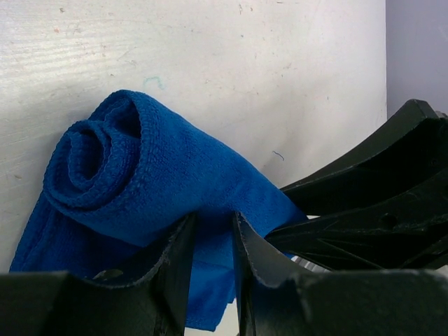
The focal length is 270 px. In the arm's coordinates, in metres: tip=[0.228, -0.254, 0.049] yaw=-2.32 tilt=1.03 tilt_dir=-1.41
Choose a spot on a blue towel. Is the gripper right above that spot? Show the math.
Blue towel: pixel (131, 168)
Spot straight below the gripper: (213, 215)
Gap right in the picture ≈ -0.048 m
Gap up in the picture ≈ 0.029 m
Picture right, in the arm's axes = (cos(yaw), sin(yaw)) = (cos(-2.32), sin(-2.32)) = (-0.681, -0.732)
Picture up, in the arm's axes = (-sin(yaw), cos(yaw)) = (0.732, -0.681)
Move = gap right * picture right + gap up * picture up = -0.048 * (-0.681, -0.732) + 0.029 * (0.732, -0.681) = (0.054, 0.015) m
Target = tip + move = (0.228, -0.254) + (0.054, 0.015) = (0.282, -0.239) m
Length of the move = sqrt(0.054^2 + 0.015^2) = 0.056 m
Lined up (within 0.02 m)? 0.056 >= 0.02, so no
